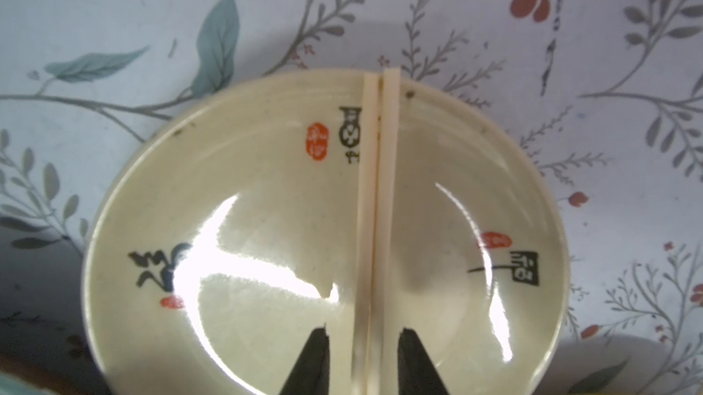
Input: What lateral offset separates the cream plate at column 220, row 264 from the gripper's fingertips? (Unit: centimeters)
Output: left: 4.9 centimeters
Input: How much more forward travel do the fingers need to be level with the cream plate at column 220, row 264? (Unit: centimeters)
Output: 1.5 centimeters
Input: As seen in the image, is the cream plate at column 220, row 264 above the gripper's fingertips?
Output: yes
